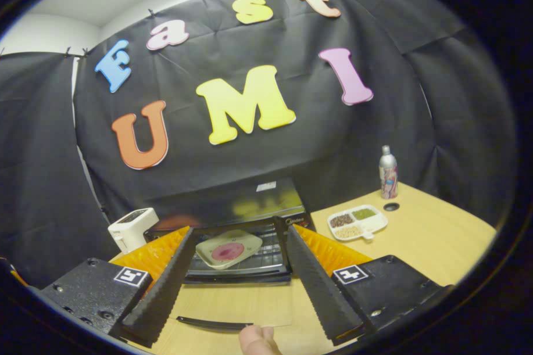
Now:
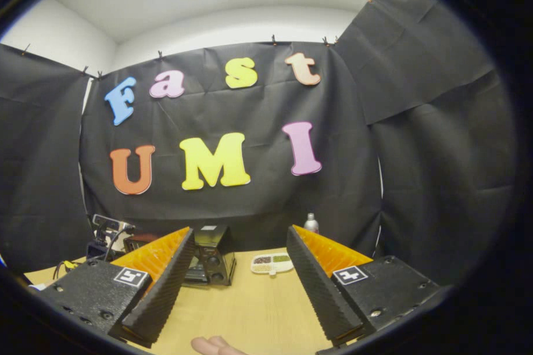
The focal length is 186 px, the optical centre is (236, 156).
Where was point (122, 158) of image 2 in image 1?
[127, 126]
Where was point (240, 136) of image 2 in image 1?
[271, 68]
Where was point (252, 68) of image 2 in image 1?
[264, 4]
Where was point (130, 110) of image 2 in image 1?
[127, 71]
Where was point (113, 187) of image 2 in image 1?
[122, 165]
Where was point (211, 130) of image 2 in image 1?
[232, 68]
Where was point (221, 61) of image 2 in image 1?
[226, 3]
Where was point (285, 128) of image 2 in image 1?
[321, 55]
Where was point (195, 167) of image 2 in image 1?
[221, 113]
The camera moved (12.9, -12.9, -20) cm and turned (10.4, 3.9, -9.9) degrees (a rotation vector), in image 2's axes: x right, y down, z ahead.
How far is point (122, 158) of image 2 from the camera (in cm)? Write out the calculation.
Match in image 1: (127, 126)
Lens distortion: too large to triangulate
Estimated depth ≈ 92.9 cm
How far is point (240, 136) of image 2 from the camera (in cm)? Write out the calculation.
Match in image 1: (271, 68)
Lens distortion: too large to triangulate
Estimated depth ≈ 92.3 cm
